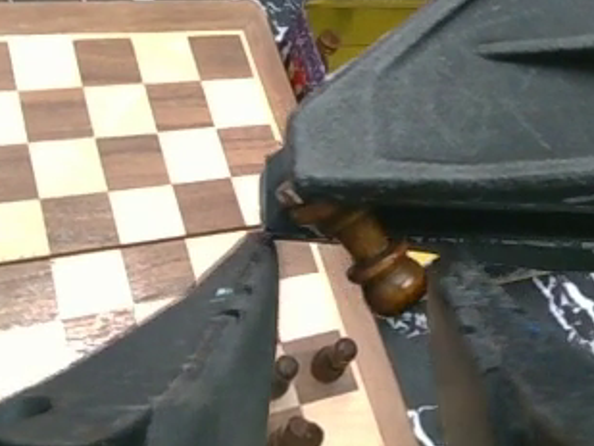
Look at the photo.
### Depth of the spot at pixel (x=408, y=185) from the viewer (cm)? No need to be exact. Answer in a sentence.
In this image, the depth of the spot at pixel (x=408, y=185) is roughly 12 centimetres.

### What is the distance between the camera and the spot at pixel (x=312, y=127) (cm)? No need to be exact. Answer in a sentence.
The estimated depth of the spot at pixel (x=312, y=127) from the camera is 12 centimetres.

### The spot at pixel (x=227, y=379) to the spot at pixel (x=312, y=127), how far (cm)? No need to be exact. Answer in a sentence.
The distance separating the spot at pixel (x=227, y=379) and the spot at pixel (x=312, y=127) is roughly 4 centimetres.

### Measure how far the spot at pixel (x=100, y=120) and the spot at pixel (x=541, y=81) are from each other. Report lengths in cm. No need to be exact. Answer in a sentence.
The spot at pixel (x=100, y=120) and the spot at pixel (x=541, y=81) are 32 centimetres apart.

